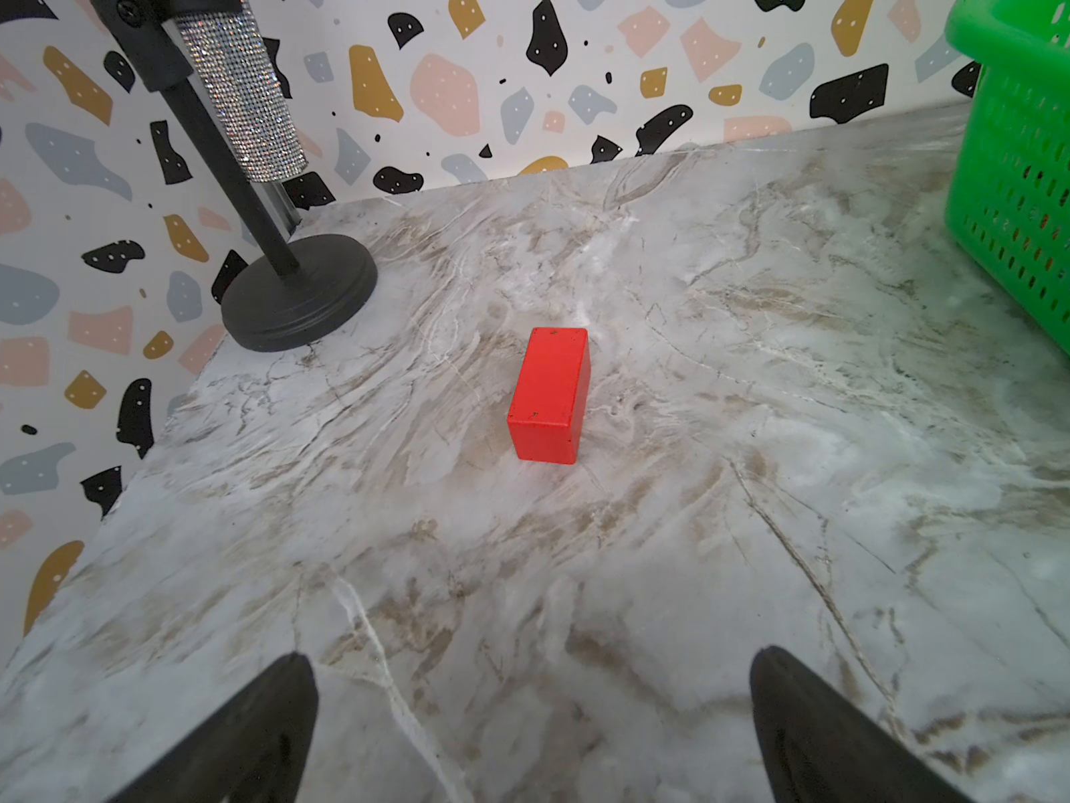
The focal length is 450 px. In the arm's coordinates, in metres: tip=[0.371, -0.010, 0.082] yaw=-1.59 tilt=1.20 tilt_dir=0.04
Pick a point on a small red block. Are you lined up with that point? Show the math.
Small red block: at (550, 399)
Spot straight below the gripper: (565, 733)
Error right in the image: about 0.003 m
Error up in the image: about 0.111 m
Image right, in the arm's axes = (cos(yaw), sin(yaw)) = (cos(-1.59), sin(-1.59)) = (-0.019, -1.000)
Image up, in the arm's axes = (-sin(yaw), cos(yaw)) = (1.000, -0.019)
Move = error right * image right + error up * image up = 0.003 * (-0.019, -1.000) + 0.111 * (1.000, -0.019) = (0.111, -0.005) m
Target = tip + move = (0.371, -0.010) + (0.111, -0.005) = (0.482, -0.015) m
Length of the move = sqrt(0.111^2 + (-0.005)^2) = 0.111 m
Lined up (within 0.02 m)? 0.111 >= 0.02, so no
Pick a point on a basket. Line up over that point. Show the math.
Basket: at (1062, 213)
Spot straight below the gripper: (565, 733)
Error right in the image: about 0.212 m
Error up in the image: about 0.150 m
Image right, in the arm's axes = (cos(yaw), sin(yaw)) = (cos(-1.59), sin(-1.59)) = (-0.019, -1.000)
Image up, in the arm's axes = (-sin(yaw), cos(yaw)) = (1.000, -0.019)
Move = error right * image right + error up * image up = 0.212 * (-0.019, -1.000) + 0.150 * (1.000, -0.019) = (0.146, -0.215) m
Target = tip + move = (0.371, -0.010) + (0.146, -0.215) = (0.517, -0.225) m
Length of the move = sqrt(0.146^2 + (-0.215)^2) = 0.260 m
Lined up before moving (within 0.02 m)? 0.260 >= 0.02, so no
